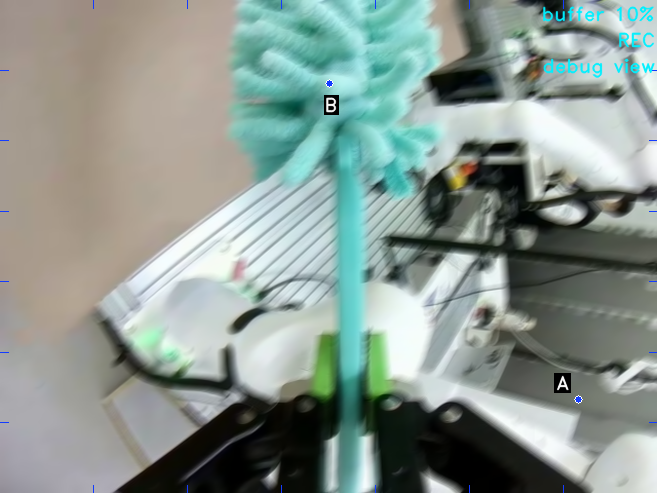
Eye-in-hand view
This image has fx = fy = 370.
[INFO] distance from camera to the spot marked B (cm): 12
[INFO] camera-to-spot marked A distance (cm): 207
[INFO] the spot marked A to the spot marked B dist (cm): 284
